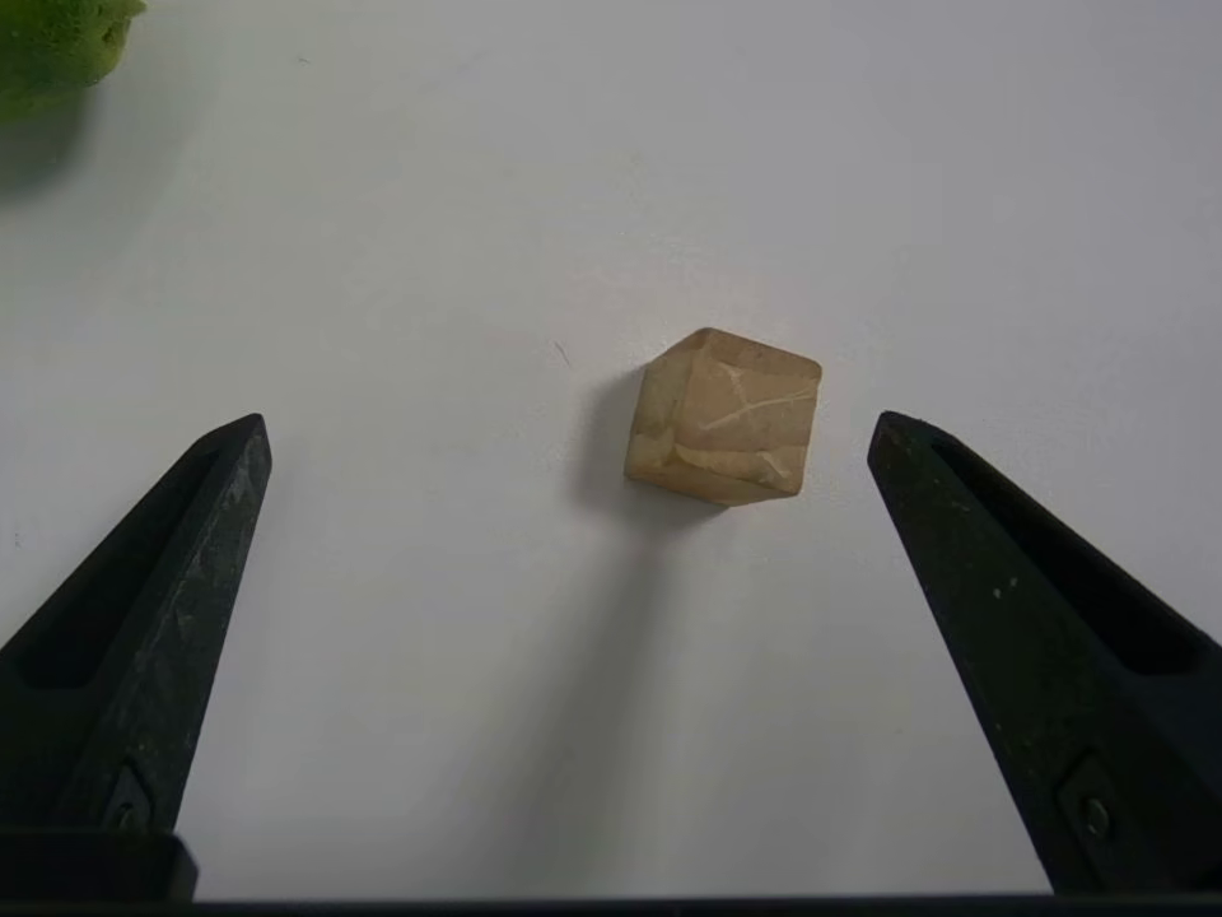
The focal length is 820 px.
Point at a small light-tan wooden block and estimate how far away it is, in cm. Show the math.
Pixel: (722, 419)
Opposite edges: (637, 399), (811, 438)
Size in pixels = √((811 - 637)² + (438 - 399)²) = 178 px
True size ≈ 3.4 cm
Depth = focal length × true size / size in pixels = 820 × 3.4 / 178 = 15.7 cm
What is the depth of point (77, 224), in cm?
15.4
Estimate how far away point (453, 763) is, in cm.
15.3
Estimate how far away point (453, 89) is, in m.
0.17
